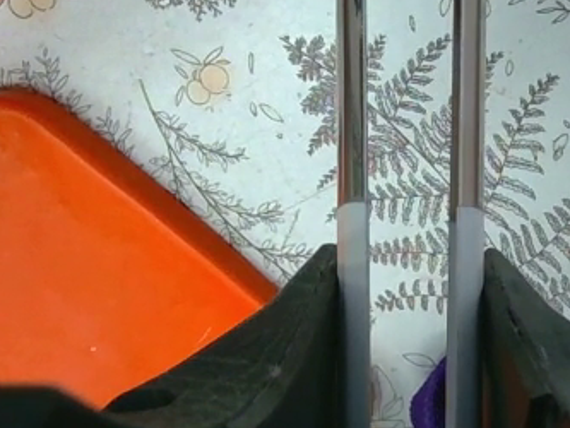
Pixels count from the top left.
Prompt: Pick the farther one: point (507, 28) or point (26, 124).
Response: The more distant is point (26, 124).

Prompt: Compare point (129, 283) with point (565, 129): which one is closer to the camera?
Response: Point (565, 129) is closer.

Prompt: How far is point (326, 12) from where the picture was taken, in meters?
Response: Its depth is about 0.236 m.

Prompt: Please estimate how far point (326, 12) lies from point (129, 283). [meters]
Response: Best guess: 0.121 m.

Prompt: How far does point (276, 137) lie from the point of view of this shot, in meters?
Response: Its depth is about 0.257 m.

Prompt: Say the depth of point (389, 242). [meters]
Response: It's roughly 0.264 m from the lens.

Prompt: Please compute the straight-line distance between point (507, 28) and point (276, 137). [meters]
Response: Approximately 0.086 m.

